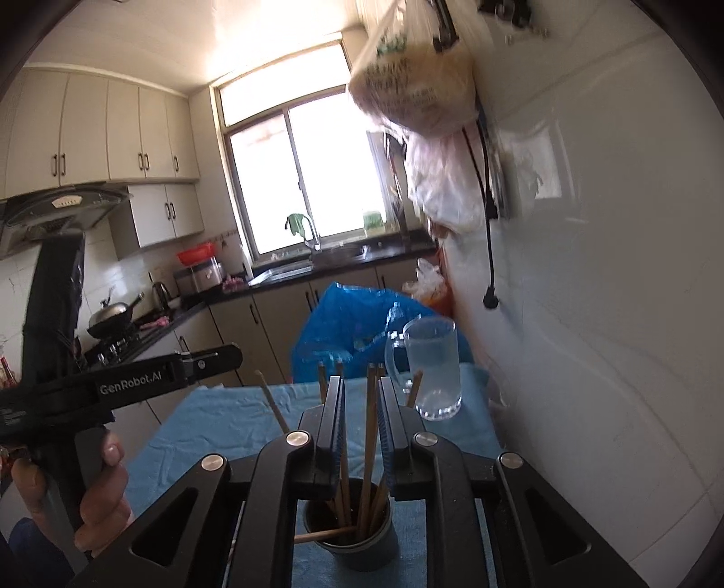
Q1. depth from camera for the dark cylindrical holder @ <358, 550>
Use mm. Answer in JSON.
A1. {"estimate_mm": 171}

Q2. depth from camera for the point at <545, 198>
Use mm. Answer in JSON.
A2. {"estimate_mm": 279}

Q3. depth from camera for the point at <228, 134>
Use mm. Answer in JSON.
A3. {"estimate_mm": 1757}

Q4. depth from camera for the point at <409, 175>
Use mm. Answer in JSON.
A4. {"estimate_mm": 555}

